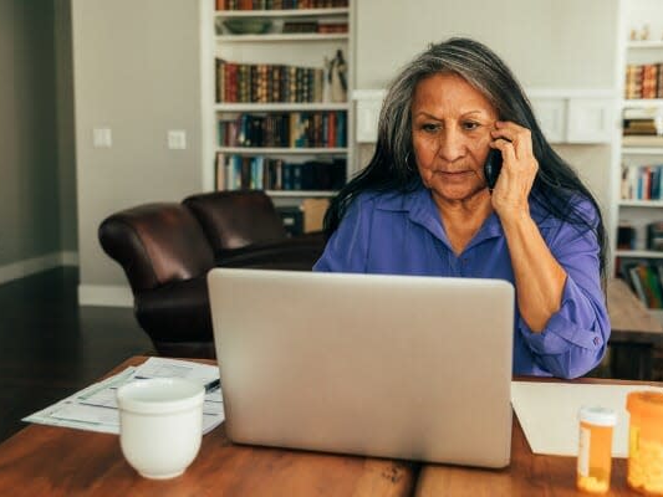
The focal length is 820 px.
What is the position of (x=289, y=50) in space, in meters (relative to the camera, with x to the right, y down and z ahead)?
(-0.31, -1.46, 6.04)

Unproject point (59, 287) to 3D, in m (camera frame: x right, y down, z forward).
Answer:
(-2.16, 0.31, 6.42)

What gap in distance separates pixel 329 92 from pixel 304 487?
5.09m

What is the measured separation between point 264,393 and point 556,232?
71 centimetres

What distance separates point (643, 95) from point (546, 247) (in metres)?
4.47

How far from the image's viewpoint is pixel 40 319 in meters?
5.22

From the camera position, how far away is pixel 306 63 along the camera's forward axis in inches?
237

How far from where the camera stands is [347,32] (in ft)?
18.7

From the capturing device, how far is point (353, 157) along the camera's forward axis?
5583mm

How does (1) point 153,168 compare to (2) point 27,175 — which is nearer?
(1) point 153,168

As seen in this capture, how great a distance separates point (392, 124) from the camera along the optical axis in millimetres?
1654

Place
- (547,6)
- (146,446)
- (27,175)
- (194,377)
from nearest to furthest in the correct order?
(146,446) < (194,377) < (547,6) < (27,175)

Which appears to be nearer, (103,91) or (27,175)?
(103,91)

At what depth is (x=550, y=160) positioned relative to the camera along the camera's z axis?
1.56 meters

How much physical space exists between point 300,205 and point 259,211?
53.3 inches

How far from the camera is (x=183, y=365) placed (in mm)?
1418

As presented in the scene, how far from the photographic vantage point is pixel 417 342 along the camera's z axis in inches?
35.7

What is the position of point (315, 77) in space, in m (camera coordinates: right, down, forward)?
(-0.12, -1.21, 5.84)

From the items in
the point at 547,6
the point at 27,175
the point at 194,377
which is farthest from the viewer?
the point at 27,175

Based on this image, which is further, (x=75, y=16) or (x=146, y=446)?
(x=75, y=16)

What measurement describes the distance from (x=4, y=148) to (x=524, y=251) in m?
6.21

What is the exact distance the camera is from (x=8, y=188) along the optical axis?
22.0 ft

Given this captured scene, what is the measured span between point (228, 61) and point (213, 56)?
0.26 meters
